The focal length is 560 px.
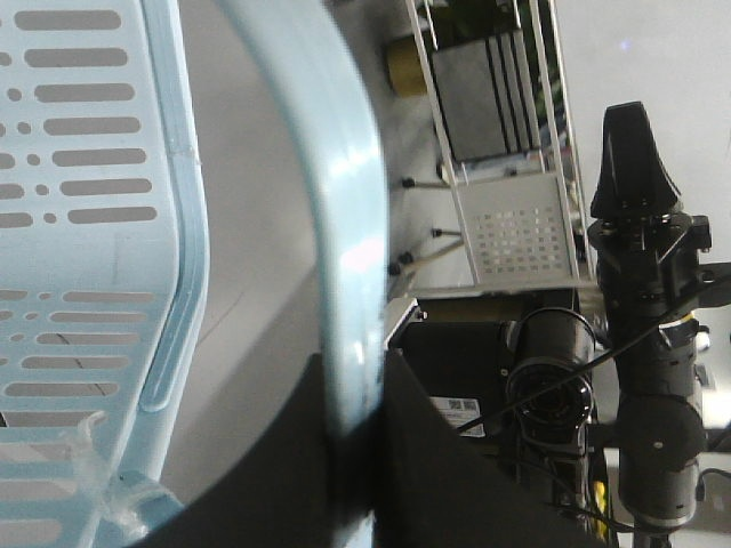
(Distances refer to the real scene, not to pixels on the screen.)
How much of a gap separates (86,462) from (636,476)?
1.219 feet

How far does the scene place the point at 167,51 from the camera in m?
0.271

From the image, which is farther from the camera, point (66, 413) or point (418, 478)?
point (66, 413)

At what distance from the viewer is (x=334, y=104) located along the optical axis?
82 millimetres

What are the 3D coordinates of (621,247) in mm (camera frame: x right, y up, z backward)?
(177, 4, -373)

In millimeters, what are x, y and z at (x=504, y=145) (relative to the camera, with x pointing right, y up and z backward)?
(534, 378, -1989)

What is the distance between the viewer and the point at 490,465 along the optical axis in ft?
0.252

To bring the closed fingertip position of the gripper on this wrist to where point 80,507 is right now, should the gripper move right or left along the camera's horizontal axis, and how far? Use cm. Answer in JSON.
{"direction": "left", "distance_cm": 10.1}

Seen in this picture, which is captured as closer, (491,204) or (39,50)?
(39,50)

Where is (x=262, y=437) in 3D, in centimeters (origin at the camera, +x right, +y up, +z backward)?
(-1.3, -2.7, -8.3)

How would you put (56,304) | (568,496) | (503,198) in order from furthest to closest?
(503,198) → (568,496) → (56,304)

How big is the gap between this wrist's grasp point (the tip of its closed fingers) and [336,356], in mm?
36

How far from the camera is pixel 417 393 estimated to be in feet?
0.316

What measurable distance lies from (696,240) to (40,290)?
39.5 cm

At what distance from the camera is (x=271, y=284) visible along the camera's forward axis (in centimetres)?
160.1

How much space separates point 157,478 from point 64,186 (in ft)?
0.525

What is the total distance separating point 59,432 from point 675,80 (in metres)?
1.915

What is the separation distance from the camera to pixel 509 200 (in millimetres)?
2089

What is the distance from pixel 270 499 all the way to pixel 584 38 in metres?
1.942

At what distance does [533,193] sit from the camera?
6.694ft

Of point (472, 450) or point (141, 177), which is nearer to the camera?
point (472, 450)

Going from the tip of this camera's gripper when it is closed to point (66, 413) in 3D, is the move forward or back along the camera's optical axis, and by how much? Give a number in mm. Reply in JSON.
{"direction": "forward", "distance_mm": 135}

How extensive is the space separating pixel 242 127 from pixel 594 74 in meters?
1.101

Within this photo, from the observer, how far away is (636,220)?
1.211 feet

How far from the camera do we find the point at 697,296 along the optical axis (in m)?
0.372

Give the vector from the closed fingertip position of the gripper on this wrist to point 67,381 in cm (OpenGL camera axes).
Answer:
(-13.6, -3.2, -15.0)

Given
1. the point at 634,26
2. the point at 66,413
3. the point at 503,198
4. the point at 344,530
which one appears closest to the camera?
the point at 344,530
